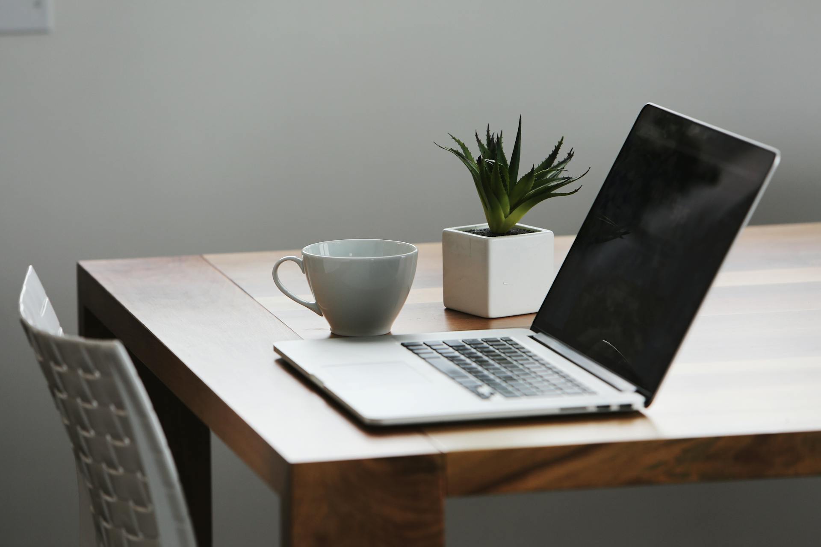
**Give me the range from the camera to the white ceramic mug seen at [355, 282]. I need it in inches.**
50.2 inches

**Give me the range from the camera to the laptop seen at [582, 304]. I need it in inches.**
48.9 inches

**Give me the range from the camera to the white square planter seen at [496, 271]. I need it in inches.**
53.6 inches

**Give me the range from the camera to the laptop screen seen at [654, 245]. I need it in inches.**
46.6 inches

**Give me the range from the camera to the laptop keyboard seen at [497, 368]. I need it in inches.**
45.4 inches

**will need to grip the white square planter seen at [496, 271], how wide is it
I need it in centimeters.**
10.2 centimeters

